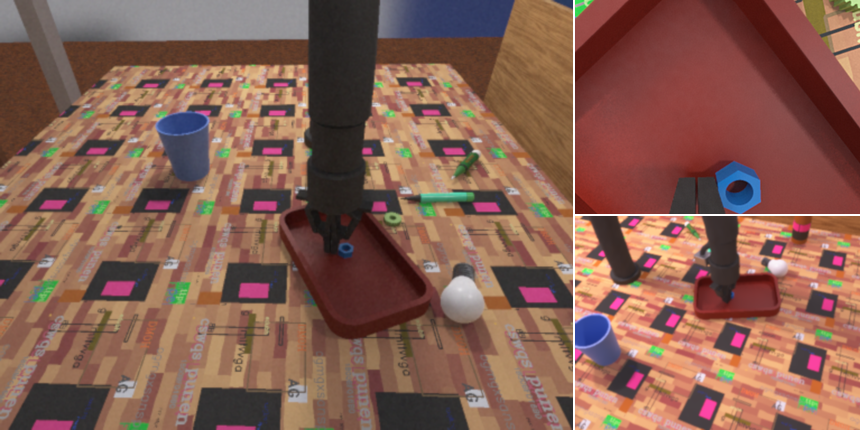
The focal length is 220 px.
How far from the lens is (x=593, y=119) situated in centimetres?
9.9

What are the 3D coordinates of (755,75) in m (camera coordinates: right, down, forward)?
(0.017, -0.015, 0.104)

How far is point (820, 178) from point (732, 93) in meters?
0.063

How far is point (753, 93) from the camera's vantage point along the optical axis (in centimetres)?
10.5

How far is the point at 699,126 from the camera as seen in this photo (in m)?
0.105

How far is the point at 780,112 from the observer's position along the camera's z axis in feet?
0.356

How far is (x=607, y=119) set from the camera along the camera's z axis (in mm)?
100

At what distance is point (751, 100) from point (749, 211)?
0.192 ft

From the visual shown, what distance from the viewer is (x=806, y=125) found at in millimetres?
111

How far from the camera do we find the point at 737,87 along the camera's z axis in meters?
0.104

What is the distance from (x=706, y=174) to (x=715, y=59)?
2.23 inches

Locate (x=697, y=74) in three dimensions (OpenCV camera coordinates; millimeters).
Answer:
(-9, -15, 101)

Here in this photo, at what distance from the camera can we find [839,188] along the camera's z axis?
0.119 metres

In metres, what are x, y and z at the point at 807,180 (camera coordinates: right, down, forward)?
(0.045, 0.037, 0.117)

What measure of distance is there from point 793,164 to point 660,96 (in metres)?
0.074

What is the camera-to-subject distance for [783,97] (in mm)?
107
